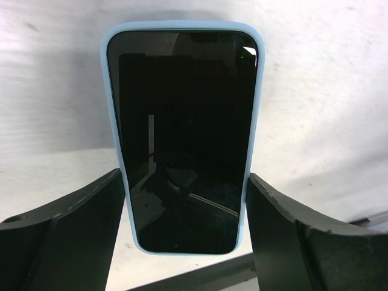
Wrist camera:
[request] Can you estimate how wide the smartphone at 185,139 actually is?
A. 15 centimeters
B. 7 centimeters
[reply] B. 7 centimeters
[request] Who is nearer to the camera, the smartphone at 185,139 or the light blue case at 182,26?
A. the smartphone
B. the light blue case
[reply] B. the light blue case
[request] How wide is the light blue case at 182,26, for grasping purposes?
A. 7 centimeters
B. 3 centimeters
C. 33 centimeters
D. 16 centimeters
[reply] A. 7 centimeters
